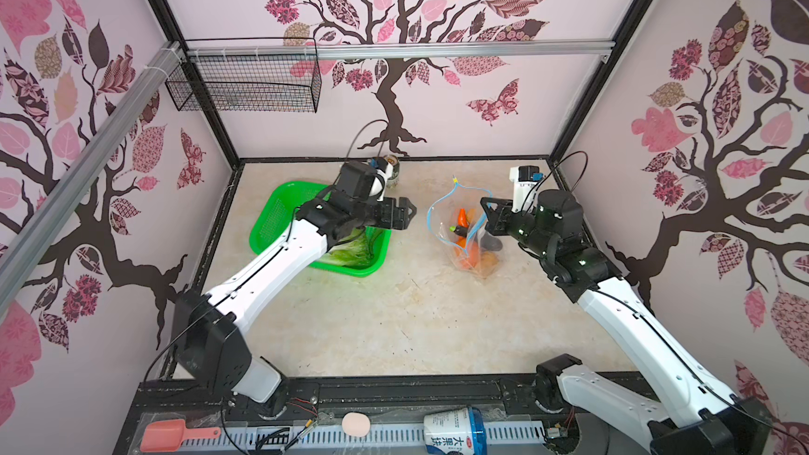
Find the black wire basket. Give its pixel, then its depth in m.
(208, 76), 0.965 m
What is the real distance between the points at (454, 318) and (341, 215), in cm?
49.6
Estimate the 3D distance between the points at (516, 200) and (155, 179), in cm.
85.8
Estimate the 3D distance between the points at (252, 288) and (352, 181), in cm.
23.6
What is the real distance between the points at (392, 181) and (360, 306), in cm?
41.1
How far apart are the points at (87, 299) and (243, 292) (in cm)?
44.6
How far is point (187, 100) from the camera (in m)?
0.918
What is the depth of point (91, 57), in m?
0.660
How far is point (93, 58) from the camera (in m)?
0.664
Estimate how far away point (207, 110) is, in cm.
105.6
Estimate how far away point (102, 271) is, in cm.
69.2
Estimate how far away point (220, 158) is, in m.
1.207
